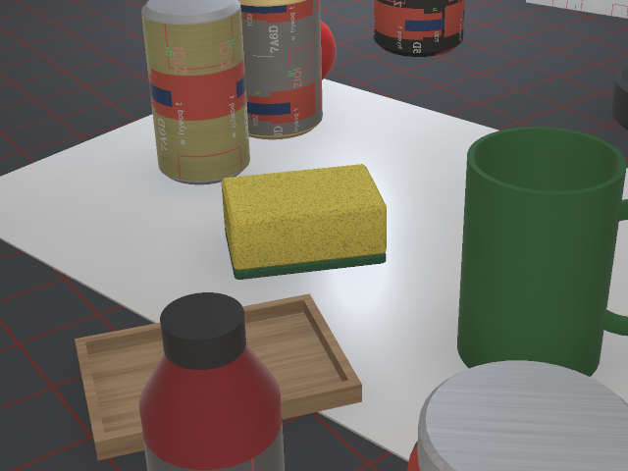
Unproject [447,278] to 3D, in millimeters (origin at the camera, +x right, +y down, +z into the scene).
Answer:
(79, 25, 609)

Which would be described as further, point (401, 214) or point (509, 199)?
point (401, 214)

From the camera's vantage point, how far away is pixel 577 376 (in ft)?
1.03

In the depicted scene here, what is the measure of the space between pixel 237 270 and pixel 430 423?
0.33 meters

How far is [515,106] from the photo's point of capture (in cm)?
83.3

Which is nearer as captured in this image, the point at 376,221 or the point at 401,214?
the point at 376,221

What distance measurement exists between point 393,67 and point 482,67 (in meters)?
0.08

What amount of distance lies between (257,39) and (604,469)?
52.1cm

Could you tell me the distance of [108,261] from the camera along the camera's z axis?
0.64 metres

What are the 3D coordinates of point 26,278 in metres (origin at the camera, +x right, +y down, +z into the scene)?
(-0.173, 0.026, 0.623)

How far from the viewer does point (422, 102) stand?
0.84 m

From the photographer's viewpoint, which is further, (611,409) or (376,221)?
(376,221)

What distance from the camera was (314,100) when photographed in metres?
0.78

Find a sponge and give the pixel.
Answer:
(303,221)

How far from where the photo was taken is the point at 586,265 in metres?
0.48

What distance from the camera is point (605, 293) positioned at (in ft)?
1.66

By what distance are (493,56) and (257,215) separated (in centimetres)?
41.7

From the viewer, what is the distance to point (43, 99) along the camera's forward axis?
87.2 centimetres
